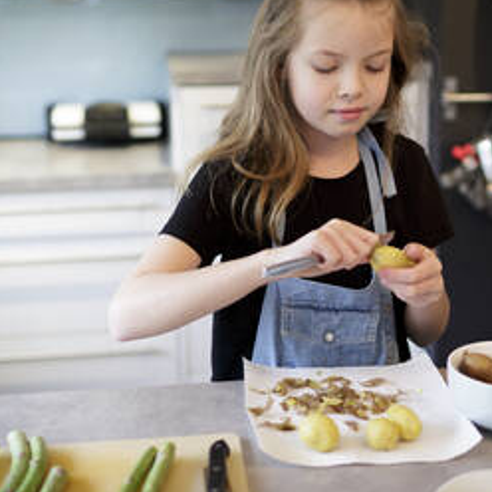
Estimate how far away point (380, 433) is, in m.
0.958
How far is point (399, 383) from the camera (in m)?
1.021
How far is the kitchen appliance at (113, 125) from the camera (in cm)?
277.5
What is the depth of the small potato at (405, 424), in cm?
97.9
